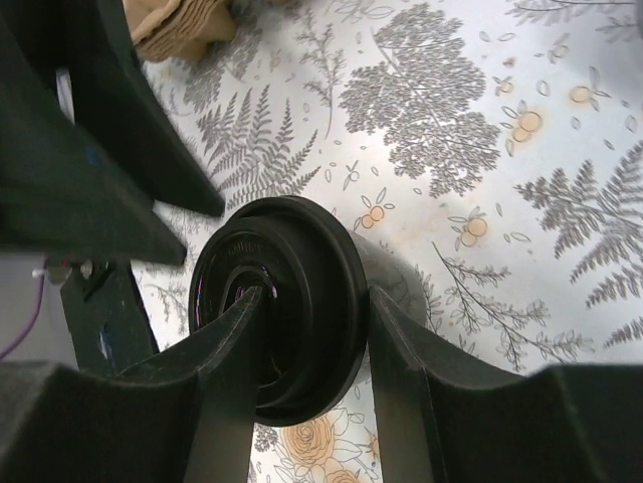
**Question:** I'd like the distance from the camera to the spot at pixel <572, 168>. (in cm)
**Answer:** about 18.9 cm

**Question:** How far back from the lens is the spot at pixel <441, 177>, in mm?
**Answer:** about 226 mm

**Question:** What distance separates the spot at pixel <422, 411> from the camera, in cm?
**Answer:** about 6.0 cm

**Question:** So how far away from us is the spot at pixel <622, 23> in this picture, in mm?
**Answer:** about 186 mm

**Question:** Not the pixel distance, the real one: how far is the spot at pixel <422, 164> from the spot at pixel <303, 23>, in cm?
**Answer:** about 16.3 cm

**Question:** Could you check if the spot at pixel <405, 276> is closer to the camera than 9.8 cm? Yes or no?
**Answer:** no

